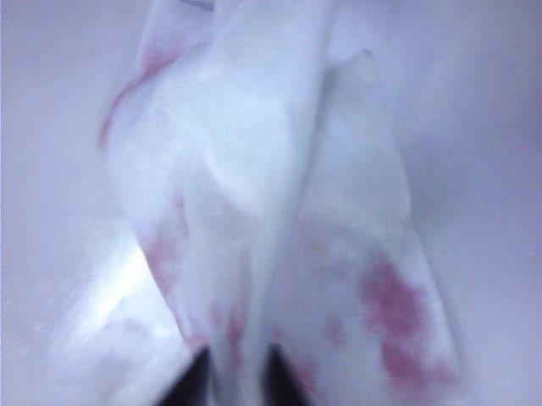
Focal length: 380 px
less depth (the spot at column 34, row 377 vs the spot at column 489, row 255) = the spot at column 489, row 255
the wipe at column 279, row 211 camera depth = 5.7 inches
measured depth of the spot at column 424, row 230 = 5.3 inches
the spot at column 88, row 18 camera depth = 5.7 inches
the spot at column 258, row 63 depth value = 5.4 inches
the spot at column 522, row 305 distance to camera = 5.3 inches
the spot at column 385, row 252 depth estimate = 5.5 inches
